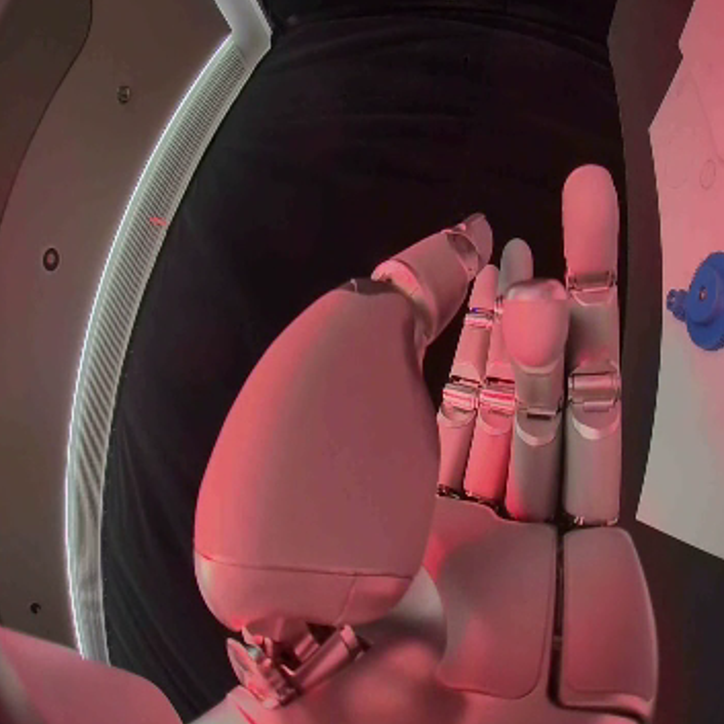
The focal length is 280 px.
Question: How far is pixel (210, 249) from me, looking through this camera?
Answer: Close to 100.4 cm.

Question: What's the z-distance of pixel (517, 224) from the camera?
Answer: About 51.4 cm.

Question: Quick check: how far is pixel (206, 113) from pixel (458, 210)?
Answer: Roughly 166.4 cm.

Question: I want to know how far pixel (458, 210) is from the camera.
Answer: Roughly 58.4 cm.

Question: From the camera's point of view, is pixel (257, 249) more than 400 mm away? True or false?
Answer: True

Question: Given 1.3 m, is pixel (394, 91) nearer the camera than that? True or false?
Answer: True

